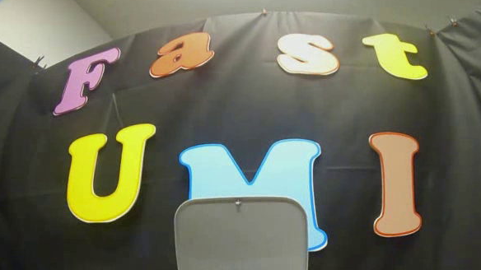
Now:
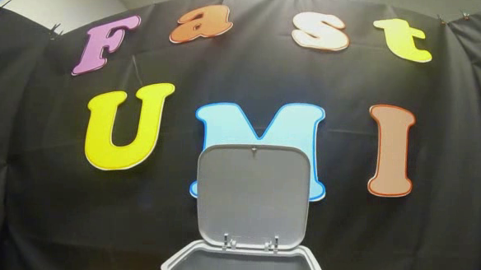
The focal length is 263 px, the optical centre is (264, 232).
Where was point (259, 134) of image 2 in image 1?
[249, 178]
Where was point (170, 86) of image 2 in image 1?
[151, 127]
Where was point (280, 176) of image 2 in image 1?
[270, 232]
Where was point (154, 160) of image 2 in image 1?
[138, 211]
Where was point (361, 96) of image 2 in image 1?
[358, 124]
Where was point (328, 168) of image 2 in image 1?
[328, 211]
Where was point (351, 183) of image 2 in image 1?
[355, 225]
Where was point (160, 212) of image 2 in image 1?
[149, 266]
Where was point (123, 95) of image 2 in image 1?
[103, 138]
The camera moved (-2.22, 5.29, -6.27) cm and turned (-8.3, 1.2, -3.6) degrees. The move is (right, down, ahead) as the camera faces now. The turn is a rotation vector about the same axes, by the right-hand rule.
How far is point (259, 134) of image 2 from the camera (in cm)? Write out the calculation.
In image 1: (249, 178)
Lens distortion: too large to triangulate
Estimated depth ≈ 62.2 cm
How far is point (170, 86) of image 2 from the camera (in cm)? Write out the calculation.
In image 1: (151, 127)
Lens distortion: too large to triangulate
Estimated depth ≈ 61.1 cm
